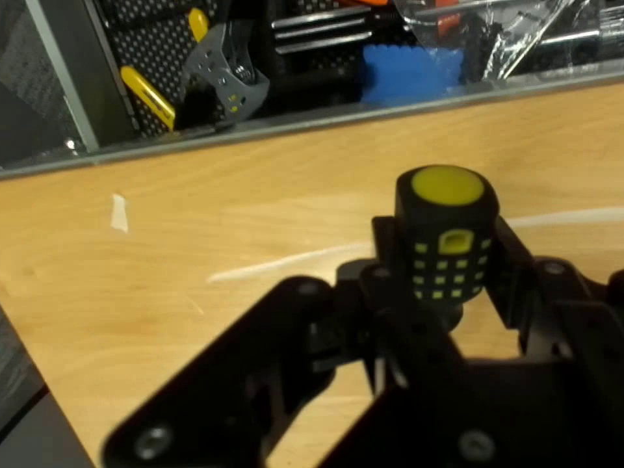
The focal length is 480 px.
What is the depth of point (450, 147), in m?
0.215
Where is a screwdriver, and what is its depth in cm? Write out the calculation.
Pixel: (445, 197)
Edge pixels: (442, 307), (449, 165)
Apparent size = sqrt((449 - 442)^2 + (307 - 165)^2) = 142 px
Physical size ≈ 4.6 cm
Distance from the camera = focal length * physical size / apparent size = 480 * 4.6 / 142 = 15.5 cm
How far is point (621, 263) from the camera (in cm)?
21.7
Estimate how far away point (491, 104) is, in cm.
20.4
